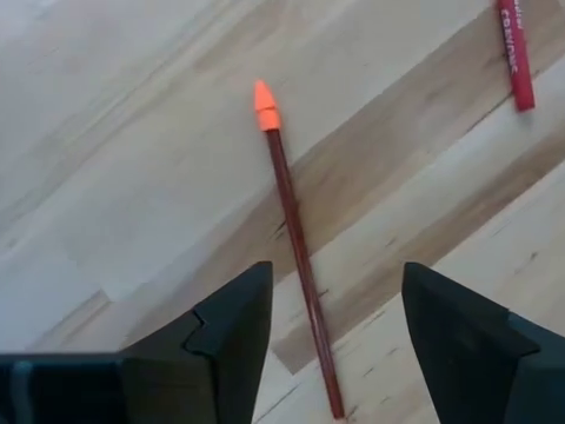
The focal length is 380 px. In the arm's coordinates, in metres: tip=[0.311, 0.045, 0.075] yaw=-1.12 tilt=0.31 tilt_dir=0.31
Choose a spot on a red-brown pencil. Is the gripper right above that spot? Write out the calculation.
Red-brown pencil: at (298, 254)
Spot straight below the gripper: (323, 244)
Error right in the image: about -0.013 m
Error up in the image: about -0.005 m
Image right, in the arm's axes = (cos(yaw), sin(yaw)) = (cos(-1.12), sin(-1.12)) = (0.436, -0.900)
Image up, in the arm's axes = (-sin(yaw), cos(yaw)) = (0.900, 0.436)
Move = error right * image right + error up * image up = -0.013 * (0.436, -0.900) + (-0.005) * (0.900, 0.436) = (-0.010, 0.010) m
Target = tip + move = (0.311, 0.045) + (-0.010, 0.010) = (0.301, 0.055) m
Distance to move = sqrt((-0.010)^2 + 0.010^2) = 0.014 m
Lined up (within 0.02 m)? 0.014 < 0.02, so yes
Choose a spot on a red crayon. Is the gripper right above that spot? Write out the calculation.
Red crayon: at (516, 52)
Spot straight below the gripper: (323, 244)
Error right in the image: about 0.098 m
Error up in the image: about 0.097 m
Image right, in the arm's axes = (cos(yaw), sin(yaw)) = (cos(-1.12), sin(-1.12)) = (0.436, -0.900)
Image up, in the arm's axes = (-sin(yaw), cos(yaw)) = (0.900, 0.436)
Move = error right * image right + error up * image up = 0.098 * (0.436, -0.900) + 0.097 * (0.900, 0.436) = (0.130, -0.046) m
Target = tip + move = (0.311, 0.045) + (0.130, -0.046) = (0.441, -0.001) m
Distance to move = sqrt(0.130^2 + (-0.046)^2) = 0.138 m
Lined up (within 0.02 m)? 0.138 >= 0.02, so no
